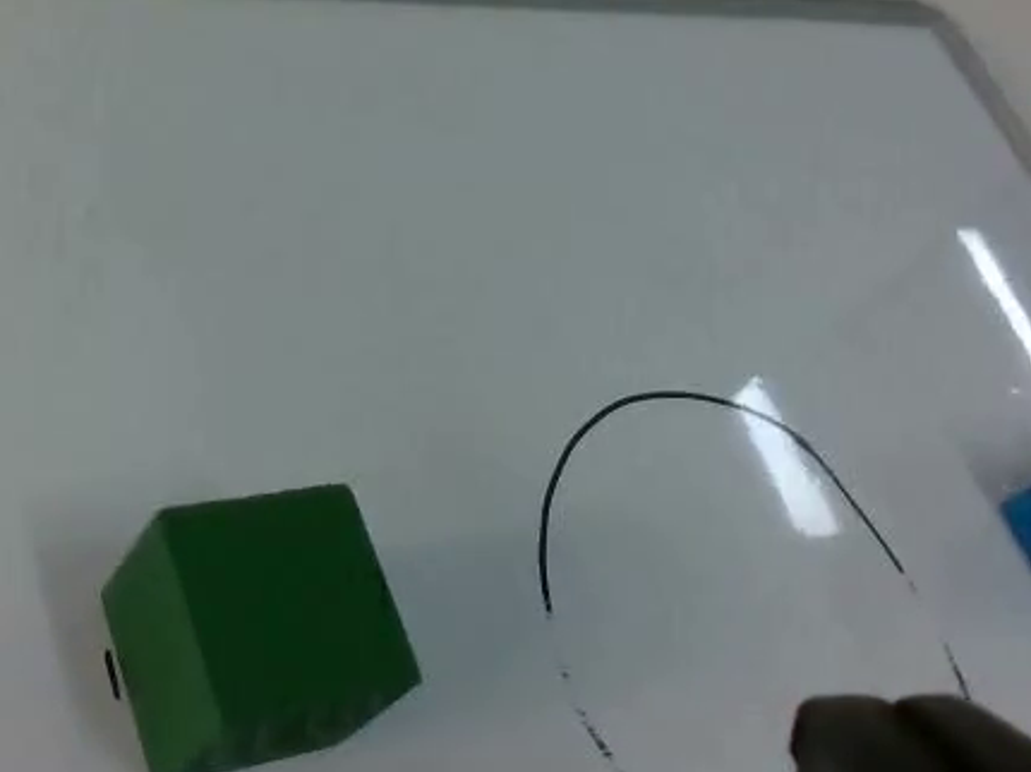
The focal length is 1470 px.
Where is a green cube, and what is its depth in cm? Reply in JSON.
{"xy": [260, 626], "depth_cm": 31.1}
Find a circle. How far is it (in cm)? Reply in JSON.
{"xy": [732, 626], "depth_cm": 43.1}
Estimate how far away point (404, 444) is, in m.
0.421
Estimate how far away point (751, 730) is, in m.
0.414
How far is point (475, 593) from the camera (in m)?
0.404
